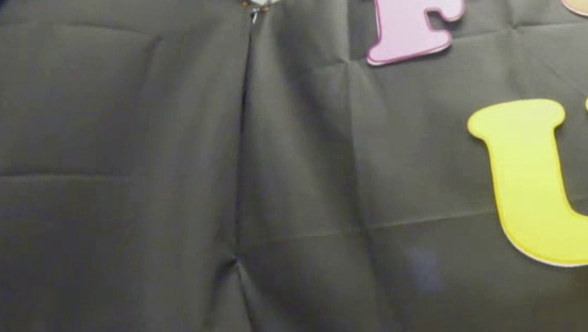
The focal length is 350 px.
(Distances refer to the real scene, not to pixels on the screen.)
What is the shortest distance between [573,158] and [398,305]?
17.50 inches

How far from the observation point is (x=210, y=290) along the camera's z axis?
65.2 cm

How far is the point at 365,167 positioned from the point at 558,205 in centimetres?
37.5

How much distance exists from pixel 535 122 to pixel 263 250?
2.022 feet

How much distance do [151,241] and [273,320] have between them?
31.3cm

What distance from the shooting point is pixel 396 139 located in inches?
25.84

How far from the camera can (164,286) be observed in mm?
597

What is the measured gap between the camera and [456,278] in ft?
1.637

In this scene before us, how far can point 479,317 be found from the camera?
0.454 m

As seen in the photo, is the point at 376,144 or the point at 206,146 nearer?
the point at 376,144

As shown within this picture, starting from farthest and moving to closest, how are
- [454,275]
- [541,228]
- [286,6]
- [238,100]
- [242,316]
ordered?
[286,6] → [238,100] → [242,316] → [454,275] → [541,228]

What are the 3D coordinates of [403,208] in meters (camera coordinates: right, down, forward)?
(0.199, 0.088, 0.595)

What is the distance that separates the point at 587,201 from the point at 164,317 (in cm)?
80.5

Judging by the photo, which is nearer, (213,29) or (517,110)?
(517,110)

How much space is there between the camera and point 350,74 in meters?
0.780

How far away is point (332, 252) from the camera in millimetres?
635

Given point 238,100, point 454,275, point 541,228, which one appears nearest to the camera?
point 541,228

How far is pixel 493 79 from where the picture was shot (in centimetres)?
58.3

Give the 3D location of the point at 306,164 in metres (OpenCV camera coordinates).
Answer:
(0.026, -0.002, 0.745)

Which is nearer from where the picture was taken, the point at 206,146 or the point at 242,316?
the point at 242,316

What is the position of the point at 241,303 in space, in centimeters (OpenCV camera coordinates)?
(-13.2, 31.9, 67.7)

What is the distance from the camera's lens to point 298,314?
63.1 centimetres

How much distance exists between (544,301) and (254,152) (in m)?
0.715
